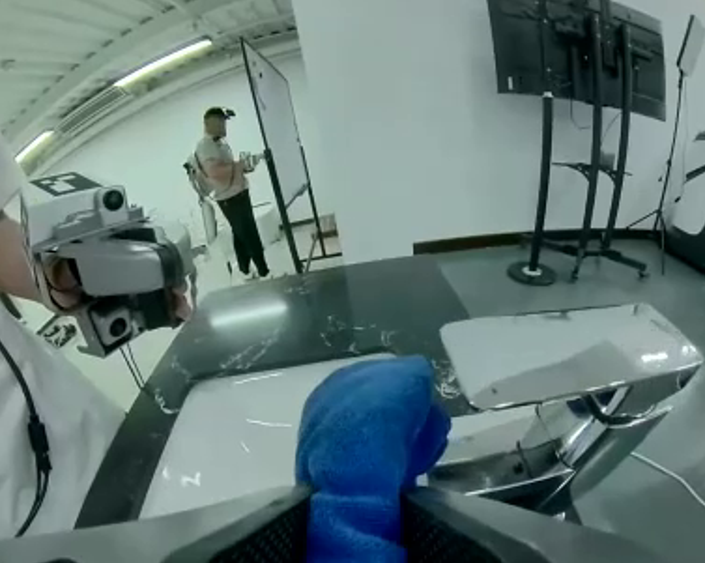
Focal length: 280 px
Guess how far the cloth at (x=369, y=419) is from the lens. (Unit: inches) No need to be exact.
By my estimate, the cloth at (x=369, y=419) is 4 inches from the camera.
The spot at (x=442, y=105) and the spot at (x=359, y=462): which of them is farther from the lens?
Comparing how far the spot at (x=442, y=105) and the spot at (x=359, y=462) are from the camera, the farther is the spot at (x=442, y=105).
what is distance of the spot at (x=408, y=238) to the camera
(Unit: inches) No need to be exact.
The range from the camera to the spot at (x=408, y=238) is 38 inches.
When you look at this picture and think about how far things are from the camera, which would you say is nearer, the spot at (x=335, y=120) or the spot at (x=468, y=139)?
Of the two, the spot at (x=335, y=120) and the spot at (x=468, y=139), the one nearest the camera is the spot at (x=335, y=120).
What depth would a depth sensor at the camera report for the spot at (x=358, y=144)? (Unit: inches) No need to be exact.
The range from the camera to the spot at (x=358, y=144) is 32 inches.
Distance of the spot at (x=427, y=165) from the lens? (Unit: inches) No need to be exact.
In this image, the depth of the spot at (x=427, y=165) is roughly 68 inches.
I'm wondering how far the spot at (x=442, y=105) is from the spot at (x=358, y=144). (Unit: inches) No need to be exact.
The real-world distance between the spot at (x=358, y=144) and the spot at (x=442, y=105) is approximately 43 inches.
